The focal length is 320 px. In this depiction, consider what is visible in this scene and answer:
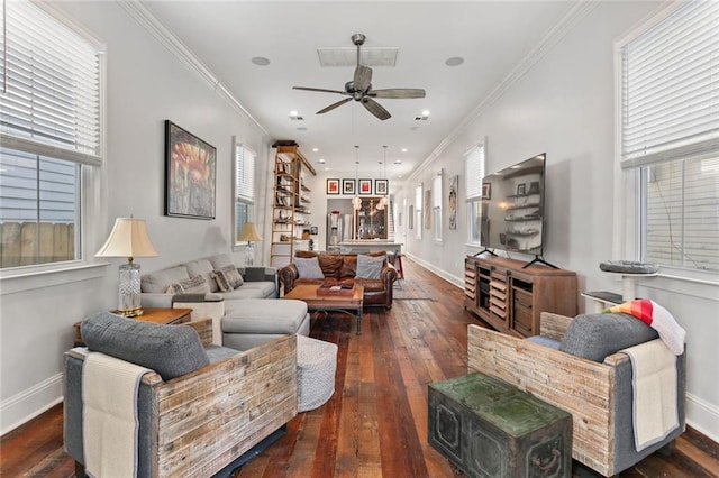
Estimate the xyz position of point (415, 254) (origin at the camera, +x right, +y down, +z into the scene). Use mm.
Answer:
(2066, 564, 11773)

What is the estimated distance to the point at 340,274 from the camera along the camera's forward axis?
5234mm

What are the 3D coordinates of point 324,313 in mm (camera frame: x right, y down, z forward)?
(-509, 1074, 4555)

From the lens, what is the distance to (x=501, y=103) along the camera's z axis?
14.9 feet

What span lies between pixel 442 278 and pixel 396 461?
20.3ft

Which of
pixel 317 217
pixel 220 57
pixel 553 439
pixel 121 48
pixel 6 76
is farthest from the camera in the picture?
pixel 317 217

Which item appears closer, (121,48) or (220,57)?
(121,48)

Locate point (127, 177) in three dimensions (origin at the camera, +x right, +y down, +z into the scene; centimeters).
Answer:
(-213, -56, 290)

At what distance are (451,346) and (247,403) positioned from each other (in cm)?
236

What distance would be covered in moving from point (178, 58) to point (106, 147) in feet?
5.43

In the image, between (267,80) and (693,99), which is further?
(267,80)

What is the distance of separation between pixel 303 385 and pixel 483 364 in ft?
3.82

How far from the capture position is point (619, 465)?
4.65 ft

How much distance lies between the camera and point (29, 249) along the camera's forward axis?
2.13 m

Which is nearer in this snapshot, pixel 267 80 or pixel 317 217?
pixel 267 80

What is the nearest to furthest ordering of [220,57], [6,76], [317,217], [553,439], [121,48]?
[553,439] < [6,76] < [121,48] < [220,57] < [317,217]

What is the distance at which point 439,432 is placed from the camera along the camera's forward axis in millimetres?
1690

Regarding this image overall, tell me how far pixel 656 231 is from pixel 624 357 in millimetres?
1476

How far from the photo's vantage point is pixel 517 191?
11.7ft

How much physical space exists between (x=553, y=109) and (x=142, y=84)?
417 centimetres

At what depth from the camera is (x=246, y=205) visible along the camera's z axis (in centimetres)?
625

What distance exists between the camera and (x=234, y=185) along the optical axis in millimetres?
5414

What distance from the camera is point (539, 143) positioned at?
12.0 ft
